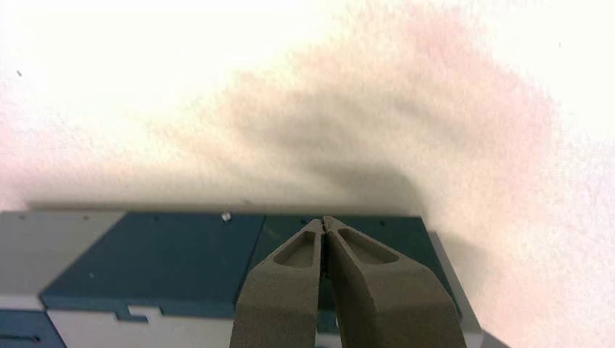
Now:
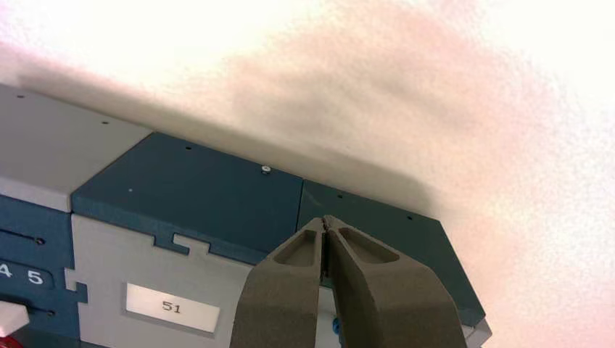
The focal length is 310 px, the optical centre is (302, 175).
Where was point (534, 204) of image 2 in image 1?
[551, 297]
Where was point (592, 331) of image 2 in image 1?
out of view
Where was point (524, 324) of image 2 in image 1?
out of view
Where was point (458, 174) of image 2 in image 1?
[481, 268]
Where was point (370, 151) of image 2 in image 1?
hidden
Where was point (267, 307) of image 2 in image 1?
on the gripper
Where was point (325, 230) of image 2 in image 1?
on the gripper
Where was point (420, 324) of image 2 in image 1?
on the gripper
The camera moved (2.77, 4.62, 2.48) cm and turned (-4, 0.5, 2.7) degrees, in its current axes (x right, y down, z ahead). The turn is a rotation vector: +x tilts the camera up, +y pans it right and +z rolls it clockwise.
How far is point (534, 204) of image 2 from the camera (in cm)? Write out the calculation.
Match in image 1: (551, 297)
Lens distortion: small
Without the rotation = (551, 297) rotated by (4, -0.5, -2.7) degrees = (546, 261)
Disparity in y = 261 − 204 = 57 px
Pixels from centre = 261 − 175 = 86 px
Depth = (focal length × move down − pixels from centre × move ahead) / disparity = (310 × 4.62 − 86 × 2.48) / 57 = (1432.2 − 213.28) / 57 = 1218.92 / 57 = 21.4 cm
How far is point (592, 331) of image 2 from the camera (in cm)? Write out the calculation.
Match in image 1: out of view, so can't triangulate
Depth ≈ 27.0 cm
